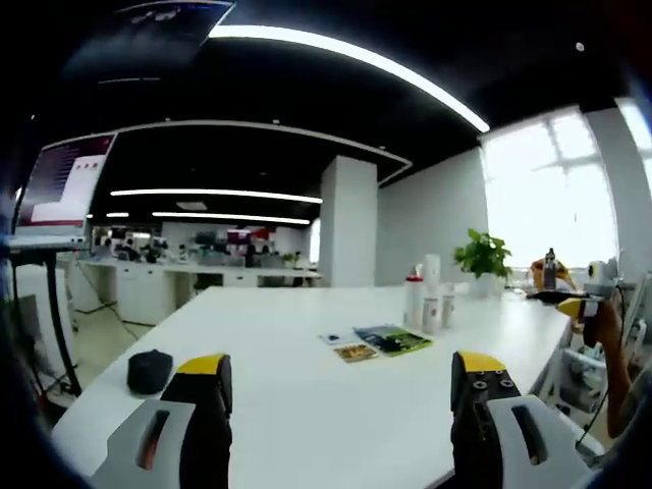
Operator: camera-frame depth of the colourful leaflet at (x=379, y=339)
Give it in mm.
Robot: About 414 mm from the camera.
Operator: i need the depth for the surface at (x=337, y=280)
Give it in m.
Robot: Around 3.00 m.
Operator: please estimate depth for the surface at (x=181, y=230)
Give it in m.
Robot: The camera is 4.46 m from the surface at (x=181, y=230).
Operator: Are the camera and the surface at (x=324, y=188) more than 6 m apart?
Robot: no
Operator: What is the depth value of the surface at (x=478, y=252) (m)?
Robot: About 0.96 m.
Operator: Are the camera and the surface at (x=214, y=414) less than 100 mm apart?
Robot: yes
